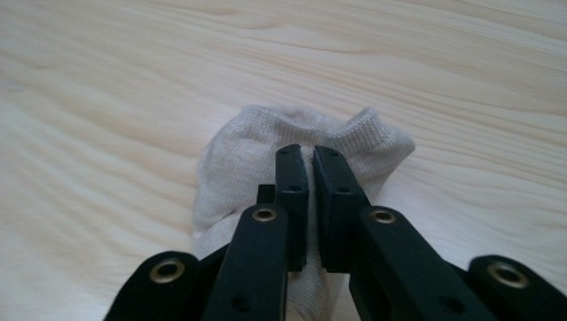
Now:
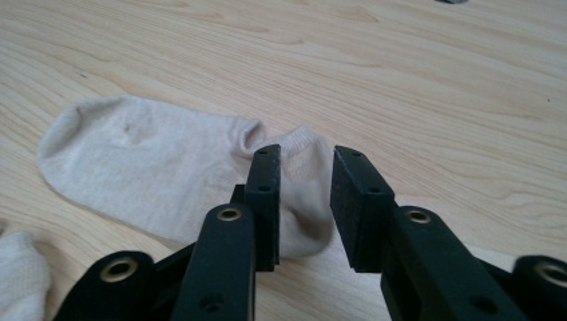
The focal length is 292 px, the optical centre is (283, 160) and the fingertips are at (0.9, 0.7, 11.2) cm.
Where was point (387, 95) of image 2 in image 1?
[380, 93]
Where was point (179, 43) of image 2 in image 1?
[128, 38]
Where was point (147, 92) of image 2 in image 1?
[86, 108]
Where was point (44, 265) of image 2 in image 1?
out of view
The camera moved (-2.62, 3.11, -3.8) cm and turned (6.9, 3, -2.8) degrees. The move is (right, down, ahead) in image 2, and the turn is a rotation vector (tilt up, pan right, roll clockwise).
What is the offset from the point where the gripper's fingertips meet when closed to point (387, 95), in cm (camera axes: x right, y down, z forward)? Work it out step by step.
In image 1: (380, 93)
Lens distortion: small
With the camera's turn undone = (380, 93) rotated by (-6.9, -3, 2.8) degrees = (364, 134)
Shift in y = 134 - 95 = 39 px
Pixels from centre = 134 - 160 = -26 px
Depth = (focal length * move down - pixels from centre * move ahead) / shift = (292 * 3.11 - (-26) * (-3.8)) / 39 = (908.12 - 98.8) / 39 = 809.32 / 39 = 20.8 cm
Right of the camera = (x - centre x) * depth / focal length = (387 - 283) * 20.8 / 292 = 7.4 cm
Down from the camera = (y - centre y) * depth / focal length = (95 - 160) * 20.8 / 292 = -4.6 cm
Offset = (right, down, depth) - fingertips = (7.4, -4.6, 20.8) - (0.9, 0.7, 11.2) = (6.5, -5.3, 9.6) cm
Between the fingers? no
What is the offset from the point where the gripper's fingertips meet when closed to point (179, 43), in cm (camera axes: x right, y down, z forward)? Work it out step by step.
In image 1: (128, 38)
Lens distortion: small
With the camera's turn undone = (128, 38) rotated by (-6.9, -3, 2.8) degrees = (120, 67)
Shift in x = 120 - 179 = -59 px
Pixels from centre = 120 - 283 = -163 px
Depth = (focal length * move right - pixels from centre * move ahead) / shift = (292 * (-2.62) - (-163) * (-3.8)) / (-59) = (-765.04 - 619.4) / (-59) = -1384.44 / (-59) = 23.5 cm
Right of the camera = (x - centre x) * depth / focal length = (179 - 283) * 23.5 / 292 = -8.4 cm
Down from the camera = (y - centre y) * depth / focal length = (43 - 160) * 23.5 / 292 = -9.4 cm
Offset = (right, down, depth) - fingertips = (-8.4, -9.4, 23.5) - (0.9, 0.7, 11.2) = (-9.3, -10.1, 12.3) cm
Between the fingers? no
